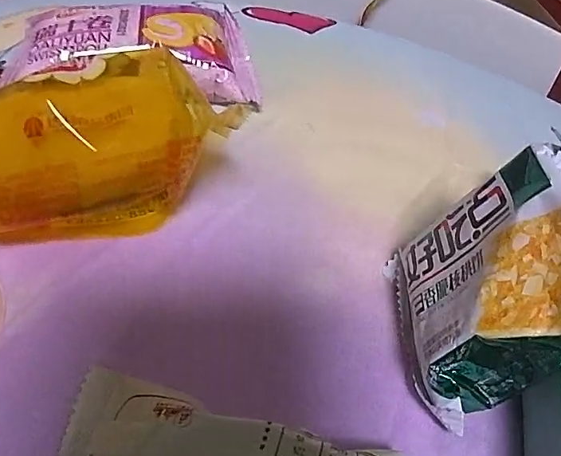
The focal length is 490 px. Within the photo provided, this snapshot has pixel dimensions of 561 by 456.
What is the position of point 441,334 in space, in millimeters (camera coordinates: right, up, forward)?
(42, -25, 119)

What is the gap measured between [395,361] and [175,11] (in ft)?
0.549

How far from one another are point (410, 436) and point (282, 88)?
0.162 m

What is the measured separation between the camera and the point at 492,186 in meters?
0.128

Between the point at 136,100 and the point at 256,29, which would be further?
the point at 256,29

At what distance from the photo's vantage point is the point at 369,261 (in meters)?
0.160

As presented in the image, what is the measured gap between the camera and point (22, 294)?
12.9 centimetres

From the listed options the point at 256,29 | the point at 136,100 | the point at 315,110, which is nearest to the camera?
the point at 136,100

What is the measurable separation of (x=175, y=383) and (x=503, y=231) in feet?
0.302

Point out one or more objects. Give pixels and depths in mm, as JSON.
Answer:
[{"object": "cloth", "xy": [111, 257], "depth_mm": 143}]

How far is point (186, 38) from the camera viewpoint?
193 mm

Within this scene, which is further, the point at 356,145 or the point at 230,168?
the point at 356,145

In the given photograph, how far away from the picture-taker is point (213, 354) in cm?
12.6

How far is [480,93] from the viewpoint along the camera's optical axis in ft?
0.903

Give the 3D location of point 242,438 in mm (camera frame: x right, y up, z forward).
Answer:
(-8, -44, 97)

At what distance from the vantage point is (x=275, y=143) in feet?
0.635

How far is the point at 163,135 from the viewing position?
0.137 meters

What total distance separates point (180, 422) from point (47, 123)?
8.9 centimetres
